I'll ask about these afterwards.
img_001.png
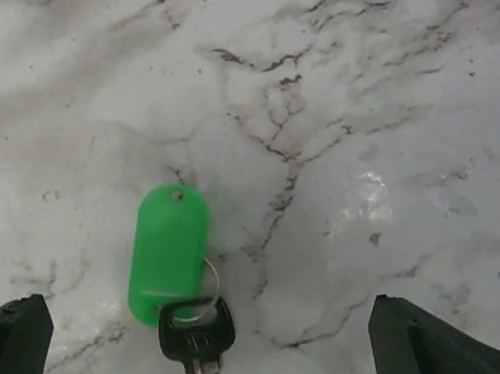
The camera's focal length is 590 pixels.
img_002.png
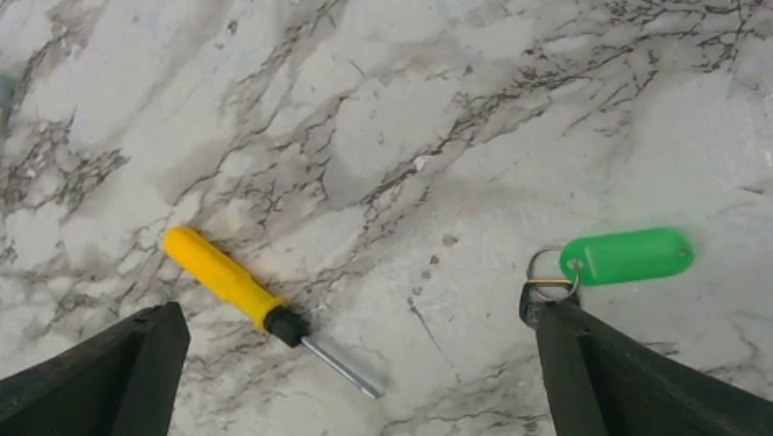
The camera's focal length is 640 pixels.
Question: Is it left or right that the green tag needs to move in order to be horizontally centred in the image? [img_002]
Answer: Left.

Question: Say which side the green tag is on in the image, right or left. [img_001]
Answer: Left.

